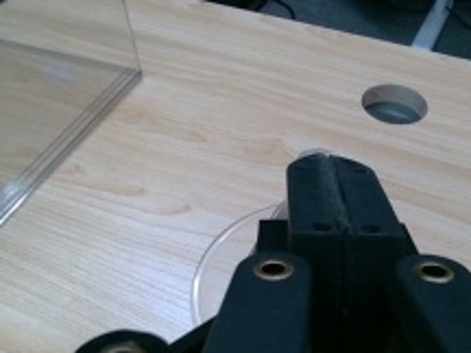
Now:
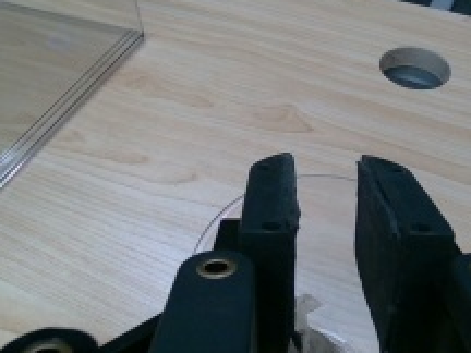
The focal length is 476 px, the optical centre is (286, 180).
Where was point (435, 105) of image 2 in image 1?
[412, 139]
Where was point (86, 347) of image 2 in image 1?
on the gripper
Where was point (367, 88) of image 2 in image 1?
[350, 123]
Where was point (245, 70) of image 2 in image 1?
[236, 106]
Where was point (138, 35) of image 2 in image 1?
[136, 73]
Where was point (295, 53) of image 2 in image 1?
[283, 90]
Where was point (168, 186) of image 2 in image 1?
[164, 216]
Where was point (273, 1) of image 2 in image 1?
[263, 40]
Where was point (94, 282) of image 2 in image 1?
[94, 307]
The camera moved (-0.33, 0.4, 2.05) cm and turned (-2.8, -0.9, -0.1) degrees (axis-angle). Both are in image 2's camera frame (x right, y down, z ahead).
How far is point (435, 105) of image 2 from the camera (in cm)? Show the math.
In image 1: (412, 139)
Lens distortion: small
With the camera's turn undone = (412, 139) rotated by (2.8, 0.9, 0.1) degrees = (421, 115)
Shift in x = 421 − 435 = -14 px
Pixels from centre = 421 − 286 = 135 px
Depth = (focal length × move right − pixels from centre × move ahead) ÷ shift = (476 × (-0.33) − 135 × 2.05) ÷ (-14) = (-157.08 − 276.75) ÷ (-14) = -433.83 ÷ (-14) = 31.0 cm
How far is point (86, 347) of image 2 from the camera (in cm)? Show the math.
In image 1: it moves with the camera, so can't triangulate
Estimated depth ≈ 5.9 cm
